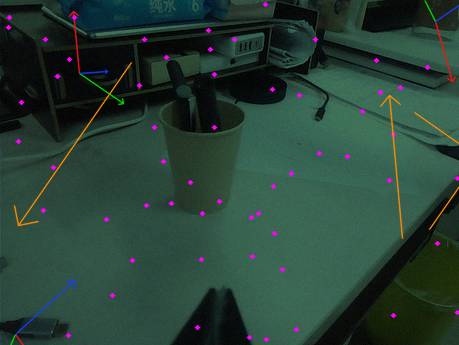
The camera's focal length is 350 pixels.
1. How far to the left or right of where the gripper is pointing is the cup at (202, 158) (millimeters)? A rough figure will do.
38 left
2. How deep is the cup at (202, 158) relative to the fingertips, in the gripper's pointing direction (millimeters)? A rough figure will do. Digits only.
194
